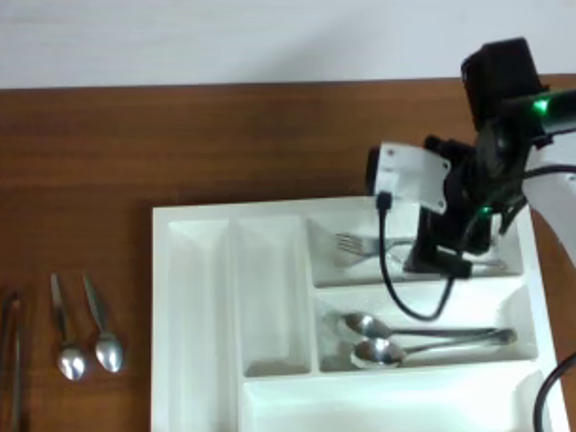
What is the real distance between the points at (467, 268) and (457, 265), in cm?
1.7
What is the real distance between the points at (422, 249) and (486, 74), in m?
0.17
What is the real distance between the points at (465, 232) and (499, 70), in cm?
15.8
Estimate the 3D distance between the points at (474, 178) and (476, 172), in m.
0.006
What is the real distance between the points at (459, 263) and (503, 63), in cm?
19.8
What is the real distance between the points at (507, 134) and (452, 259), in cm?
18.7
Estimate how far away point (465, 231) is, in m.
0.81
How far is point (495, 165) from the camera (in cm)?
67.8
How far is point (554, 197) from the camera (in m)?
0.63
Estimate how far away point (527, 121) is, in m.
0.64
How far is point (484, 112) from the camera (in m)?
0.74
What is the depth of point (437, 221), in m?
0.80
